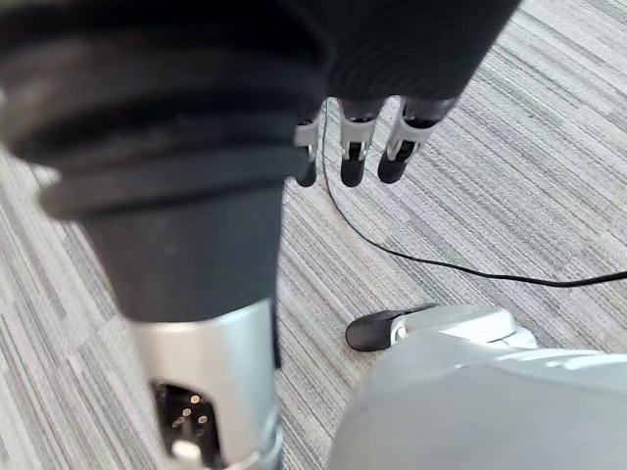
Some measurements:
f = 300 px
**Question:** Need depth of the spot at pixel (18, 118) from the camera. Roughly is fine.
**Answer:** About 66 millimeters from the camera.

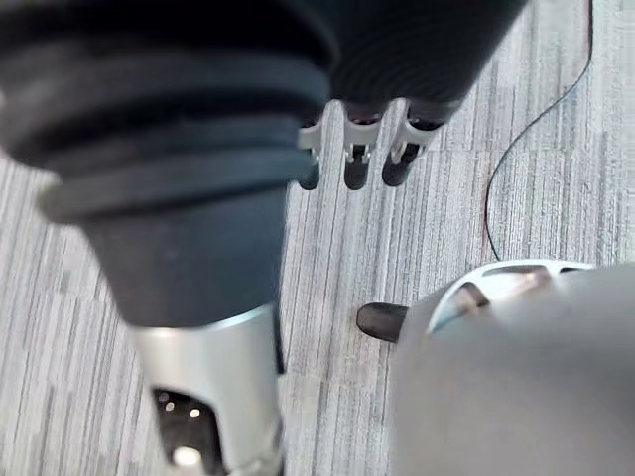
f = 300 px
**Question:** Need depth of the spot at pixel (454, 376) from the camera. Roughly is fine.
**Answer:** About 159 millimeters from the camera.

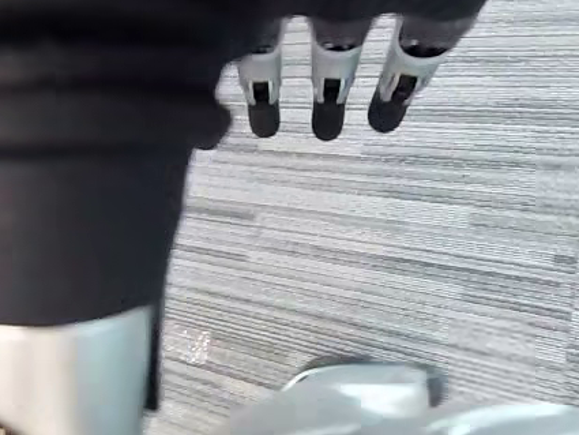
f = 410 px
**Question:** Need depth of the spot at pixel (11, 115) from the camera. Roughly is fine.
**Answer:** About 63 millimeters from the camera.

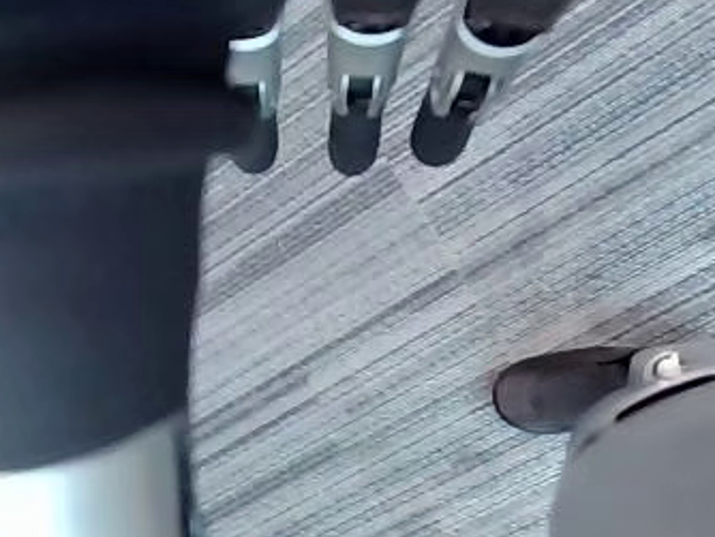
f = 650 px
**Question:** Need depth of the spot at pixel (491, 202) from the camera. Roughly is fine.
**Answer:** About 593 millimeters from the camera.

